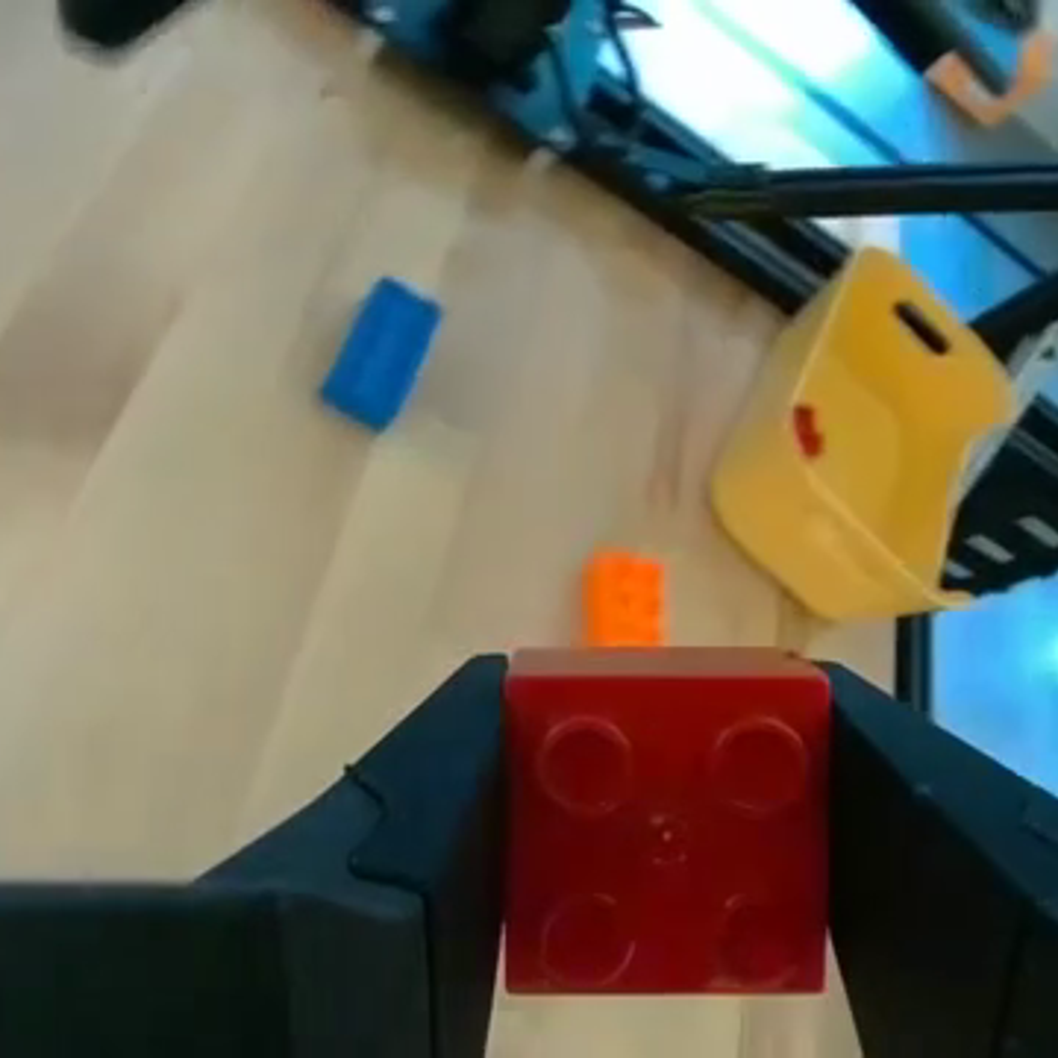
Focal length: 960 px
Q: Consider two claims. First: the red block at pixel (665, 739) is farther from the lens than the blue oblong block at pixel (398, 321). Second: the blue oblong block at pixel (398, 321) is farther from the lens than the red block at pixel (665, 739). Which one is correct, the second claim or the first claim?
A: The second claim
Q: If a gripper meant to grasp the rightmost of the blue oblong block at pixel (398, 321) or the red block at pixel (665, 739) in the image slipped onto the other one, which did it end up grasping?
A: The blue oblong block
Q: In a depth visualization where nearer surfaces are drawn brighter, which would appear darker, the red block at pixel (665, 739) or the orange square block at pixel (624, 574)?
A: The orange square block
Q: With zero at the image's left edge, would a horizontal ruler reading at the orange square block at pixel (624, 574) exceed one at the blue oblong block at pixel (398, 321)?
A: Yes
